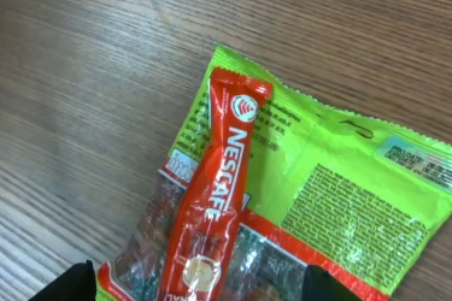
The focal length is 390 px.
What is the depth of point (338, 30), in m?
0.209
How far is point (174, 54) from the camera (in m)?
0.234
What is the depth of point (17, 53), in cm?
26.5
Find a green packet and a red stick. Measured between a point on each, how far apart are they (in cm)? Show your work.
Green packet: at (359, 201), depth ≈ 19.2 cm
Red stick: at (207, 213), depth ≈ 18.7 cm
Offset across the image ≈ 7.5 cm
Depth offset = 19.2 - 18.7 = 0.5 cm
Distance = sqrt(offset across the image^2 + depth offset^2) = sqrt(7.5^2 + 0.5^2) = 7.5 cm
